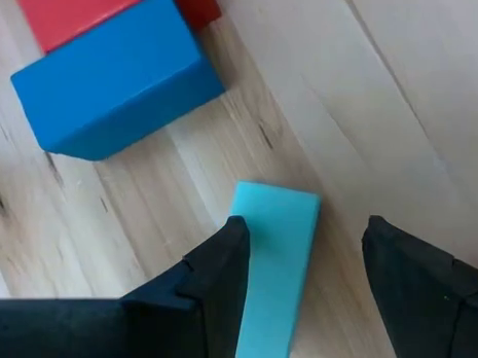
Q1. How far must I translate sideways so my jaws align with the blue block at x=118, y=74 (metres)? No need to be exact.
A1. Left: 0.06 metres

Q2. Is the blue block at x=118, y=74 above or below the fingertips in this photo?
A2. Above

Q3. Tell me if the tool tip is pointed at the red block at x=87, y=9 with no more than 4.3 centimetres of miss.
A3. Nope

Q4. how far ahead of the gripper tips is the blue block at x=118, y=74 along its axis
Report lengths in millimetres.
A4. 14 millimetres

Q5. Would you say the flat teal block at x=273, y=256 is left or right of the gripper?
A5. Left

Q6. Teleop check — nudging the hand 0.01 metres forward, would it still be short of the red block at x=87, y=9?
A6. Yep

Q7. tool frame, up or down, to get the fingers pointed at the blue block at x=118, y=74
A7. Up

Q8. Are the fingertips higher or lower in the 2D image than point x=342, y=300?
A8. Higher

